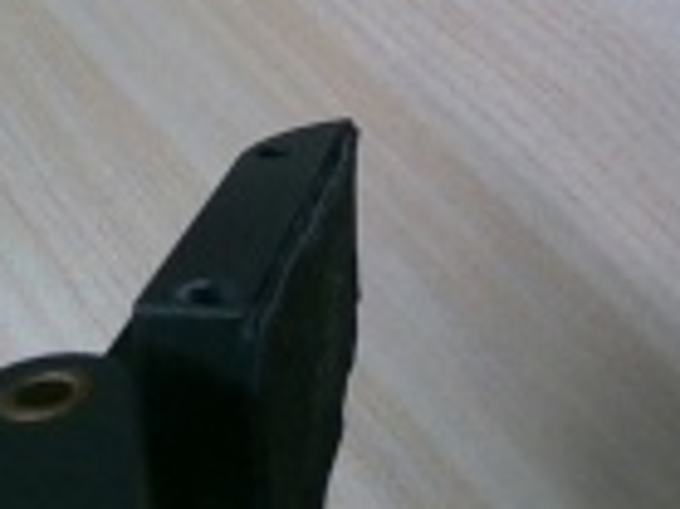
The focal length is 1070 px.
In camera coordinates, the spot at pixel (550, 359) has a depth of 13.4 cm.
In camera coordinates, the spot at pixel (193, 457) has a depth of 7.4 cm.
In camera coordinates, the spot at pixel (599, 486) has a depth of 12.7 cm.
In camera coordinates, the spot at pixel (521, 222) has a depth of 14.1 cm.
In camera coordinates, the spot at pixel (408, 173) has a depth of 14.9 cm.
